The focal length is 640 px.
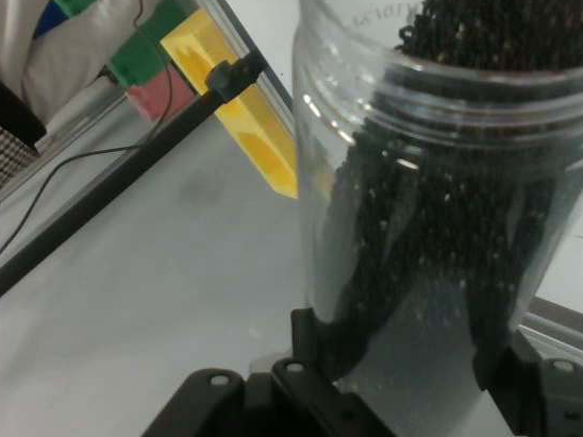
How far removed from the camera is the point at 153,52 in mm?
2275

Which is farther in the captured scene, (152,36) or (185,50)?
(152,36)

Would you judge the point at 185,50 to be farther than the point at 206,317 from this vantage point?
No

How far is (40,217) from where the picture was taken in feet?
7.599

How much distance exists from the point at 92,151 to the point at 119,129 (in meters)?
0.142

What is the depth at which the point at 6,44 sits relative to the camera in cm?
179.8

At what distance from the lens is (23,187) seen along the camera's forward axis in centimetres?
266.5

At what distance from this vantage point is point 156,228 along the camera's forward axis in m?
1.676

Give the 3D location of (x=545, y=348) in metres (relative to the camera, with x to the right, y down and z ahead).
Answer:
(0.286, 0.147, 0.730)

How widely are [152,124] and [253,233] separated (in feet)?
3.886

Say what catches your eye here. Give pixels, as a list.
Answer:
- jar (451, 171)
- grains (505, 21)

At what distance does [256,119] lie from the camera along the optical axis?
2.836ft

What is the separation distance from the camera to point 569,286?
52.1 centimetres

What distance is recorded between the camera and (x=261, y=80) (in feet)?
2.695

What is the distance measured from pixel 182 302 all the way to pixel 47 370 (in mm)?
353

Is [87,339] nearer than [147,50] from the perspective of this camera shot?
Yes

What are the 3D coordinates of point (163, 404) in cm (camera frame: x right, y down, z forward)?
(-22.3, 32.4, 112.1)

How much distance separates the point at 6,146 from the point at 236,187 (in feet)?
2.271
